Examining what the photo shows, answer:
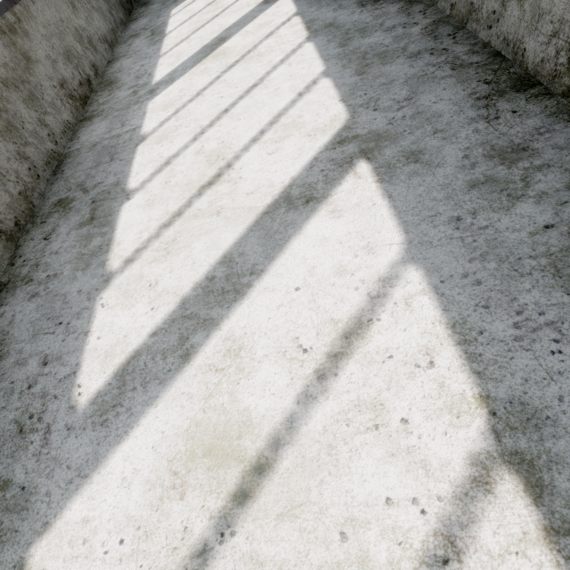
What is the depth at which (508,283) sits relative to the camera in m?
1.05

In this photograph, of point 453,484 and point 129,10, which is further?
point 129,10

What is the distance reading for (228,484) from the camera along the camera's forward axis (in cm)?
95

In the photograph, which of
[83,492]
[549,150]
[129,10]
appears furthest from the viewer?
[129,10]

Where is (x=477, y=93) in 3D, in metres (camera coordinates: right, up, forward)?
(1.10, 1.09, 1.62)

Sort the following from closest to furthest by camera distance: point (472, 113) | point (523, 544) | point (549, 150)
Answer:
point (523, 544)
point (549, 150)
point (472, 113)

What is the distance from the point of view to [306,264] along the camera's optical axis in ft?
4.34

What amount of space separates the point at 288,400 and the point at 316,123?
171 cm

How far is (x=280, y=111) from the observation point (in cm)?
205

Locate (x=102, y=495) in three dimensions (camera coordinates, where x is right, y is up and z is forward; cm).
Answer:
(-66, -76, 103)

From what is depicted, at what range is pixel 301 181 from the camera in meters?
1.62

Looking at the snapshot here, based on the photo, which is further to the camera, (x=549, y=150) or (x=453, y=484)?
(x=549, y=150)

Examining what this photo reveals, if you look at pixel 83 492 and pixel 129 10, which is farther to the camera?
pixel 129 10

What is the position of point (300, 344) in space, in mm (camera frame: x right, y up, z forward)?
(62, -236, 1136)

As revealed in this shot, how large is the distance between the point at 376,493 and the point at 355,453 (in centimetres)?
11

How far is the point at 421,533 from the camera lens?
2.56ft

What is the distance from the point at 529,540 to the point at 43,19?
16.1ft

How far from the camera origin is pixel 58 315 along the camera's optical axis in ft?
5.13

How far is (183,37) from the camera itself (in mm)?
3455

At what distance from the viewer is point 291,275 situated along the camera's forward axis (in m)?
1.31

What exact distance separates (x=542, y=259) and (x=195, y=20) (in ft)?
15.6

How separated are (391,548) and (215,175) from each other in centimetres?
195

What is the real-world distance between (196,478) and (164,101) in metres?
3.01
